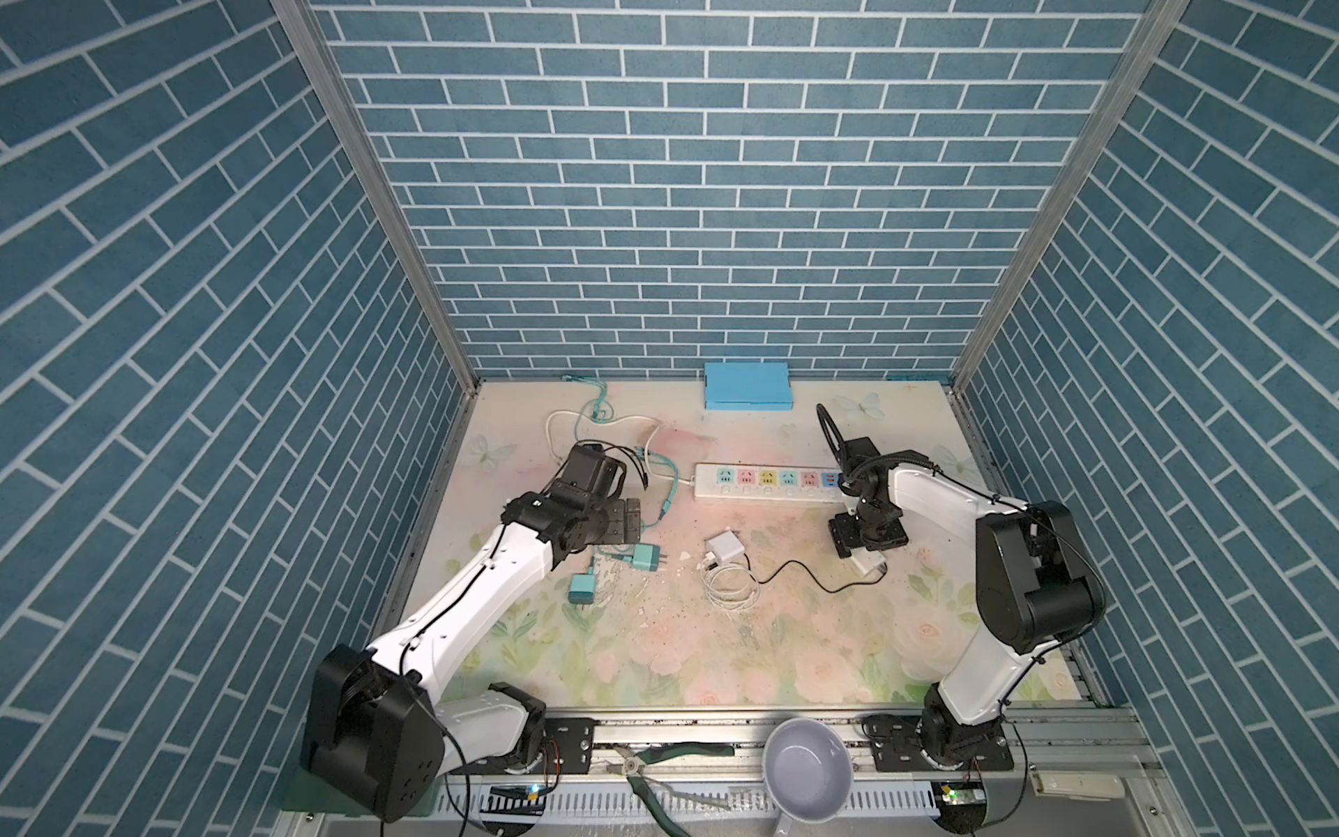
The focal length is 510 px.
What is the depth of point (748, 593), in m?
0.895
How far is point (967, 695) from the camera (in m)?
0.617
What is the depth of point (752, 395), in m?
1.215
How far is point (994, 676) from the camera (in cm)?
56.8
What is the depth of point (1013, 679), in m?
0.568
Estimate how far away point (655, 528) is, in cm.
98.9
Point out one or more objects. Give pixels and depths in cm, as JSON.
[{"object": "teal plug adapter with prongs", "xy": [647, 556], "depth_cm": 92.3}, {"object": "teal square charger", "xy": [581, 587], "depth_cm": 88.6}]
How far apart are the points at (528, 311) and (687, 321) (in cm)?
34.7
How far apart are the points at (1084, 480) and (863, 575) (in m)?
0.405
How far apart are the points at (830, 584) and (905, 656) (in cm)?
15.9
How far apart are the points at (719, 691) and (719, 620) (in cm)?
11.1
